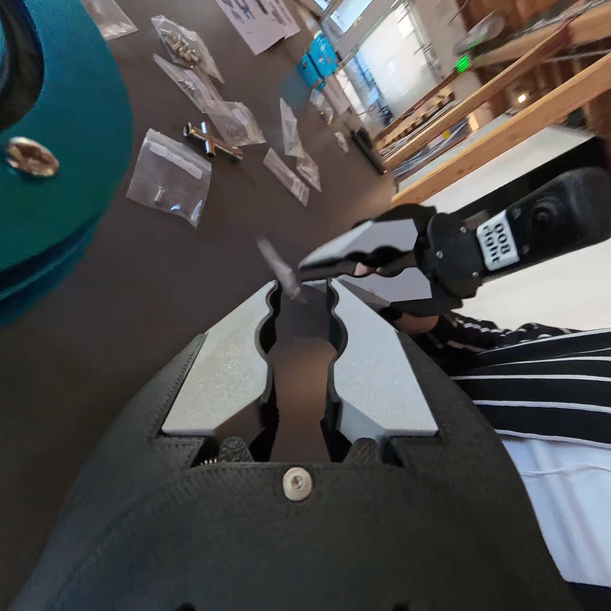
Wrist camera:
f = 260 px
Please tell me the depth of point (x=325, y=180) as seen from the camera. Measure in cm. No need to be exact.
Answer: 36
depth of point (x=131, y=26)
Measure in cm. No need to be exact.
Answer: 18
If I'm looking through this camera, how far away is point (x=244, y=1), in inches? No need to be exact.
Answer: 15
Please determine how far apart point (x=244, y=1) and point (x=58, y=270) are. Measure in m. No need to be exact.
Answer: 0.53
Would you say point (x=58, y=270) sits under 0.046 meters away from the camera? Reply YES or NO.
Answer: NO.
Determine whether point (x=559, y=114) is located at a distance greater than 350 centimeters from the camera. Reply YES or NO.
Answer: NO.
